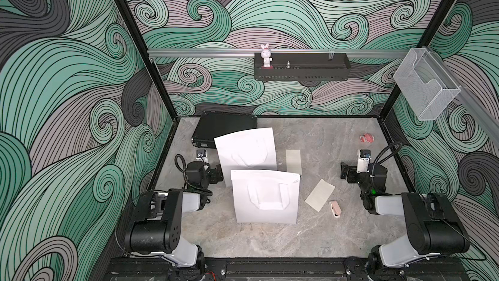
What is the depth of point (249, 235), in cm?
83.4
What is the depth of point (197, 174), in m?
0.734
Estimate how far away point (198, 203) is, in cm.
67.5
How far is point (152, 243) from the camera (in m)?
0.444
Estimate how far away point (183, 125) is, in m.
1.194
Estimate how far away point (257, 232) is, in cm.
83.7
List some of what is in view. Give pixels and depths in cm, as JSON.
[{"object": "black base rail", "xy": [433, 271], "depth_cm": 75.6}]
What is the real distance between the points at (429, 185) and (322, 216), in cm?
47.7
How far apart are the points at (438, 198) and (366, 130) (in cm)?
71.4
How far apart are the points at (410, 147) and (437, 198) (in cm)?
62.9
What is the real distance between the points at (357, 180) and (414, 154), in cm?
39.3
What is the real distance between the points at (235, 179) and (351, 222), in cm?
49.7
